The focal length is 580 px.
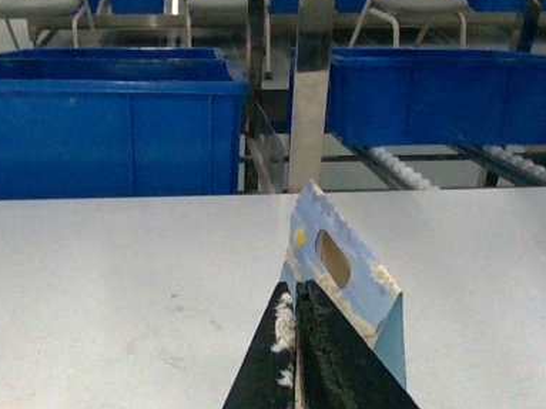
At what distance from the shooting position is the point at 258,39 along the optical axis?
126.1 centimetres

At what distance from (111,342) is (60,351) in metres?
0.040

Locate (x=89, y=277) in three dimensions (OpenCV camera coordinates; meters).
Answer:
(-0.175, 0.069, 0.542)

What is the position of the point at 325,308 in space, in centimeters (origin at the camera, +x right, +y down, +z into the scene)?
(0.8, 1.6, 9.2)

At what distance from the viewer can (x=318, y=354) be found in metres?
0.086

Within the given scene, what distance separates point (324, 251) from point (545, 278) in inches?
12.06

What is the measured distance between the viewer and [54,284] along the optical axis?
532 mm

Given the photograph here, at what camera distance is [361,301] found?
1.101 ft

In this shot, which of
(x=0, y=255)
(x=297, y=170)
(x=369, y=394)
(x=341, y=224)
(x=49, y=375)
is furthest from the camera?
(x=297, y=170)

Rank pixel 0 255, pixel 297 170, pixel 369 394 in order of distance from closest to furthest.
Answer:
pixel 369 394 → pixel 0 255 → pixel 297 170

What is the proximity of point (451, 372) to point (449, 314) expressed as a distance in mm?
71

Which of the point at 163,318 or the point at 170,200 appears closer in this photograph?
the point at 163,318

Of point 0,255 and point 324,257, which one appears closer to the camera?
point 324,257

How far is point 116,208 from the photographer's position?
645 millimetres

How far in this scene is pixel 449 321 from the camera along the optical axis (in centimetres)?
51.5

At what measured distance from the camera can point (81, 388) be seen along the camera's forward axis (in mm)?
428

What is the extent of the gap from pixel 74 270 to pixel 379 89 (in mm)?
709

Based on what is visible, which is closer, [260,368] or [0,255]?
[260,368]

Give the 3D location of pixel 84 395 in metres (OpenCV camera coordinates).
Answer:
(-0.139, 0.140, 0.423)

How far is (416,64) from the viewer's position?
1061 mm

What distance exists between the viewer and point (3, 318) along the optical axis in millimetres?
488

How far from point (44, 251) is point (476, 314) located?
0.417 metres

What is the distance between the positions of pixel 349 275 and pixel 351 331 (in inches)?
10.41
